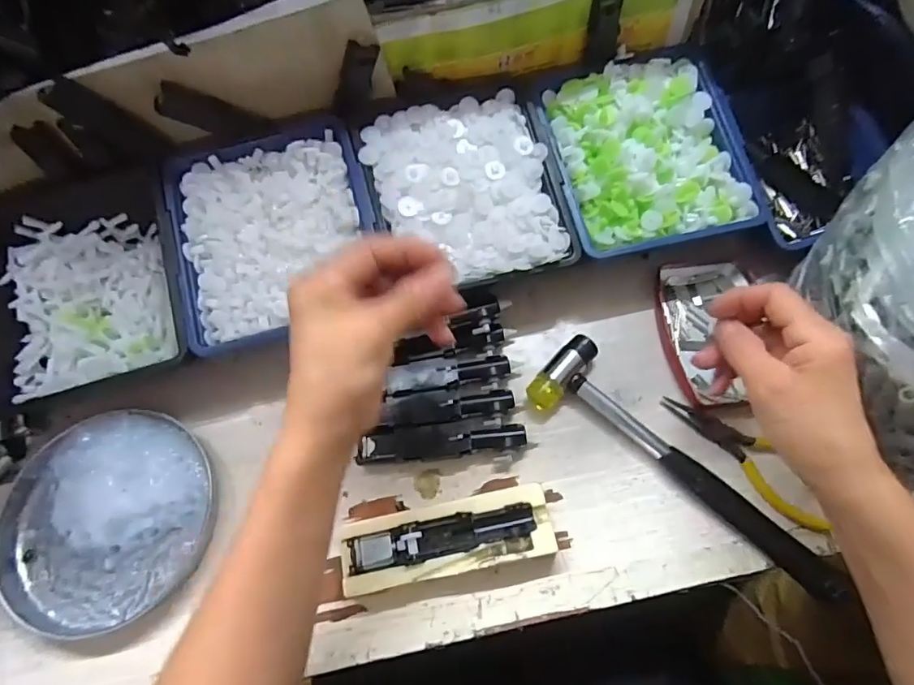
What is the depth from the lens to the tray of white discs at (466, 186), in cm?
39.3
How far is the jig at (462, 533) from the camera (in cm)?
34.1
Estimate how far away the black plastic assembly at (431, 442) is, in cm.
37.1
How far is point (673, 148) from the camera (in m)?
0.380
